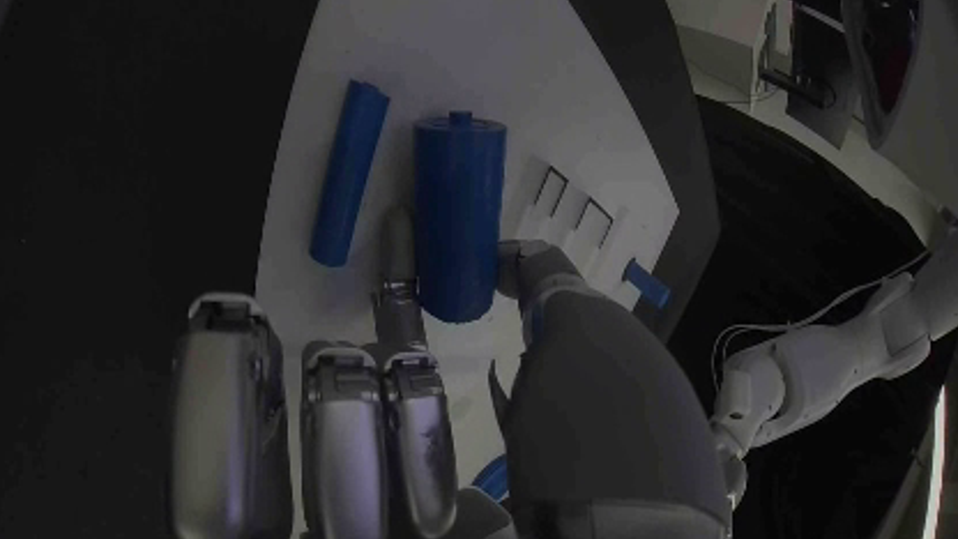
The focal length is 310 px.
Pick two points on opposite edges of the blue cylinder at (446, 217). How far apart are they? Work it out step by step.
Real span ~ 3.1 cm
Opposite edges: (415, 217), (498, 217)
Span in pixels = 498 - 415 = 83 px
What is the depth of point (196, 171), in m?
0.078
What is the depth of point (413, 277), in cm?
12.3
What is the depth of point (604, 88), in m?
0.163
